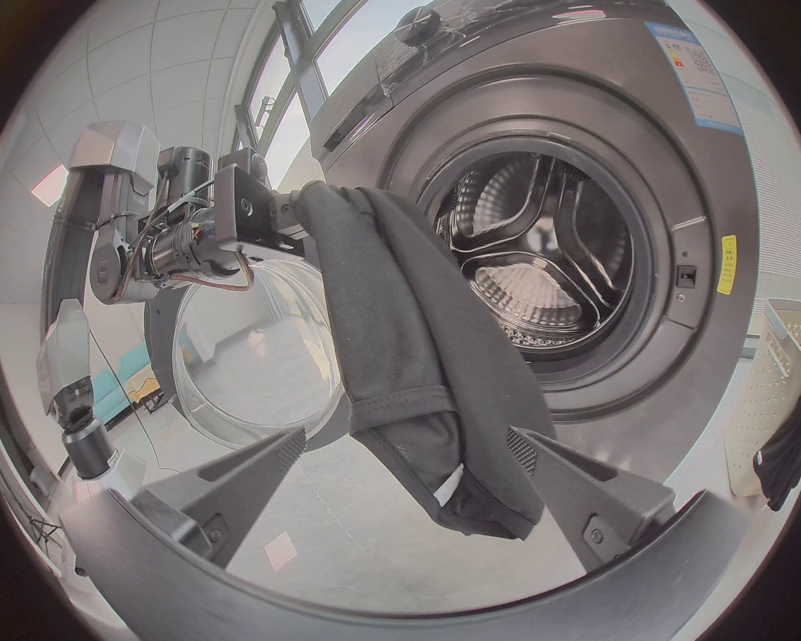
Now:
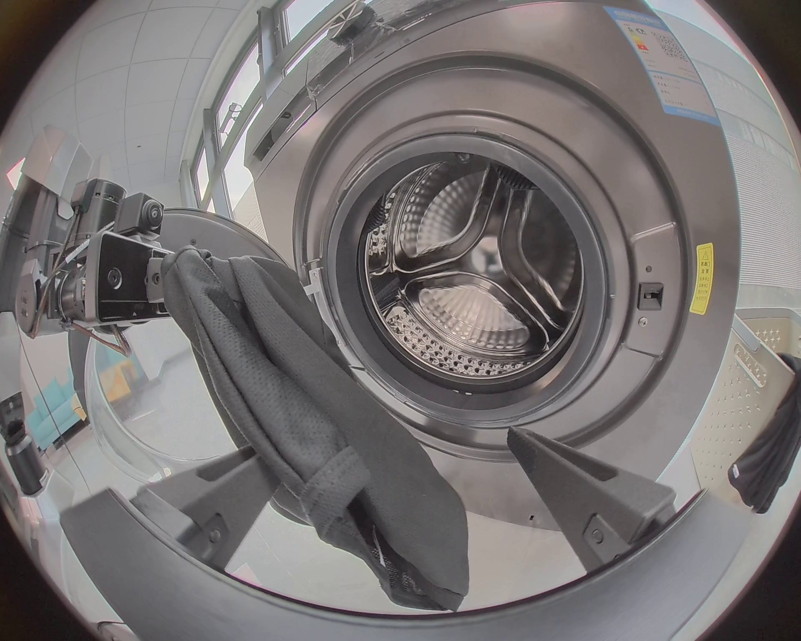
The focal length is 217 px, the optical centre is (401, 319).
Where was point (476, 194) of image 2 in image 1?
[531, 176]
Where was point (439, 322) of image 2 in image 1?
[494, 300]
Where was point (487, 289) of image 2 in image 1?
[542, 267]
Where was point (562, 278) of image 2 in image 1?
[613, 259]
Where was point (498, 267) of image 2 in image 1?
[554, 246]
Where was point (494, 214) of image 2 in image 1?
[549, 195]
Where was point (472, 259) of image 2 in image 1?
[528, 239]
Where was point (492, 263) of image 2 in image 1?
[548, 242]
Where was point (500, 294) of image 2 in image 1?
[554, 271]
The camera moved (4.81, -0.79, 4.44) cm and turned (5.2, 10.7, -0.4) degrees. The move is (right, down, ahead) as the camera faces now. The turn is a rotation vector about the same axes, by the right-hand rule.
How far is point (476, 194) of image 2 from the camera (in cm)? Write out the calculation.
In image 1: (531, 176)
Lens distortion: too large to triangulate
Depth by eye ~ 40.7 cm
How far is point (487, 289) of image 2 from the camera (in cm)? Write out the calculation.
In image 1: (542, 267)
Lens distortion: too large to triangulate
Depth by eye ~ 47.3 cm
